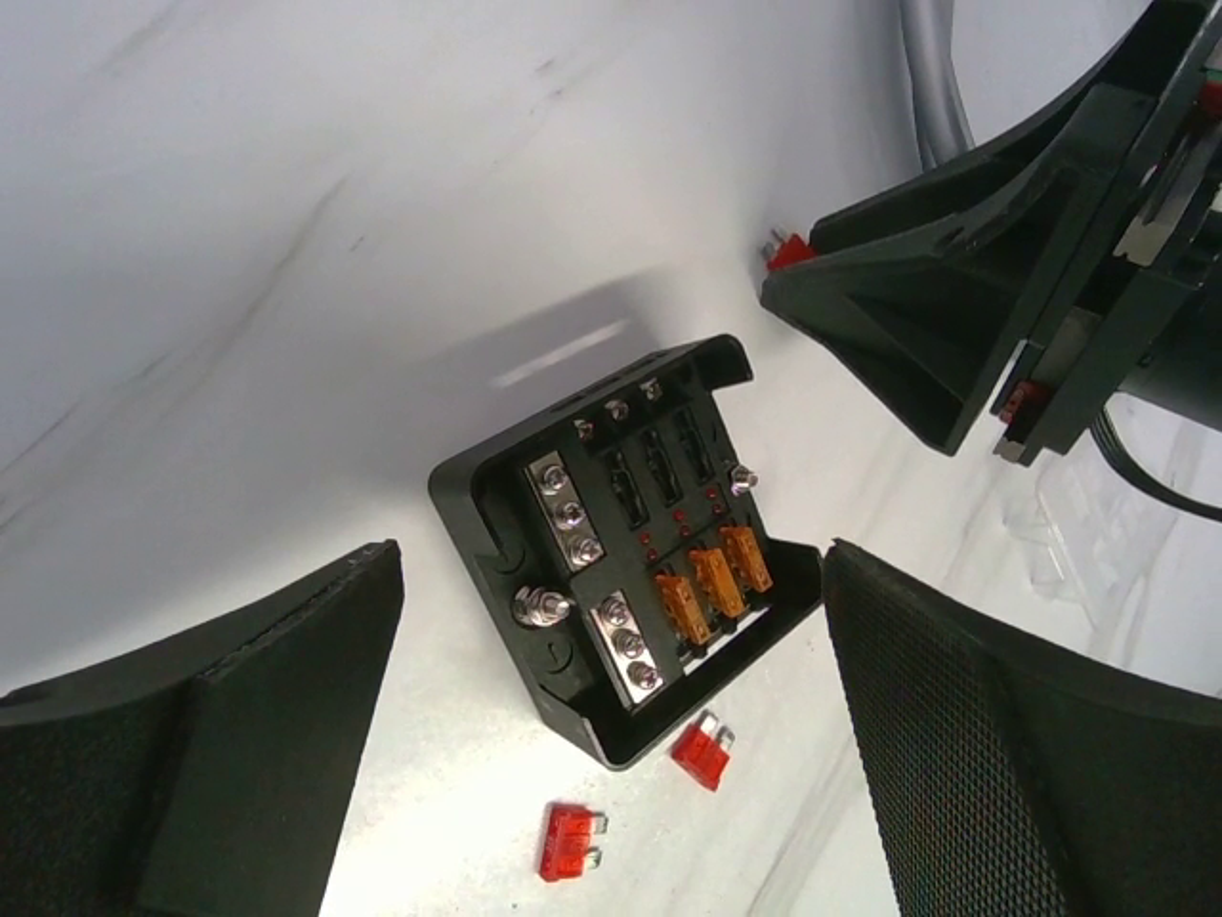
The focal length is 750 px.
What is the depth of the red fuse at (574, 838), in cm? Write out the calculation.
Physical span ≈ 1.9 cm
Endpoints: (568, 877), (580, 807)
Span in pixels = √((580 - 568)² + (877 - 807)²) = 71 px
Depth = focal length × physical span / span in pixels = 750 × 1.9 / 71 = 20.1 cm
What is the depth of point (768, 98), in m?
0.25
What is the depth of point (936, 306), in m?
0.20
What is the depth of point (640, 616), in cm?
19.5
